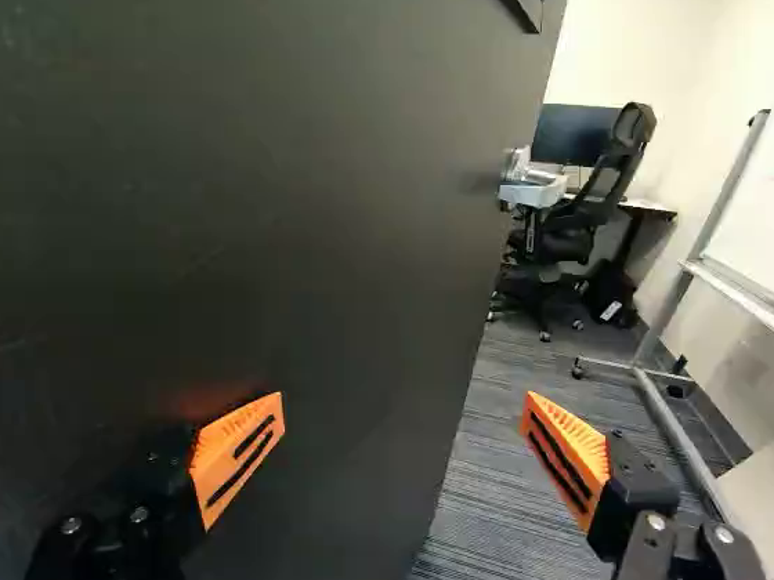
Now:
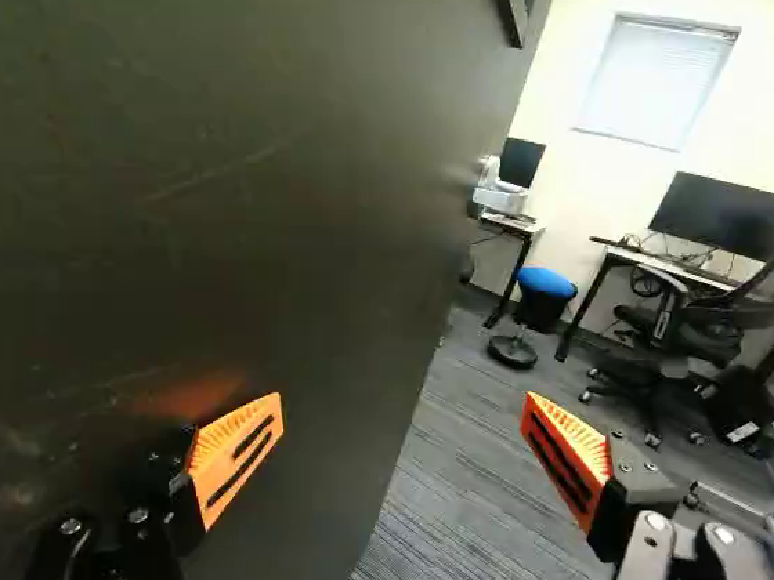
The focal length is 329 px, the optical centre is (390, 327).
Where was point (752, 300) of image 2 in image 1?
[590, 202]
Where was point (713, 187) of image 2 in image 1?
[551, 110]
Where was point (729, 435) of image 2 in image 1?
[601, 316]
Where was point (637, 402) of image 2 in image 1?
[530, 309]
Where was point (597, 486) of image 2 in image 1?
on the gripper
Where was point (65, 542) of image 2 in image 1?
on the gripper
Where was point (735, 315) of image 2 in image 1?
[581, 218]
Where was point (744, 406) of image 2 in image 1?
[608, 290]
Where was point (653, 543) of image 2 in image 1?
on the gripper
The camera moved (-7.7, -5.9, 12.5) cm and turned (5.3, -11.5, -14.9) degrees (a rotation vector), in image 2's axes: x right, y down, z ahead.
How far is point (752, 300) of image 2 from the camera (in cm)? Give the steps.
Match in image 1: (590, 202)
Lens distortion: too large to triangulate
Depth by eye ≈ 140.1 cm
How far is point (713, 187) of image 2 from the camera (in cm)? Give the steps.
Match in image 1: (551, 110)
Lens distortion: too large to triangulate
Depth by eye ≈ 184.0 cm
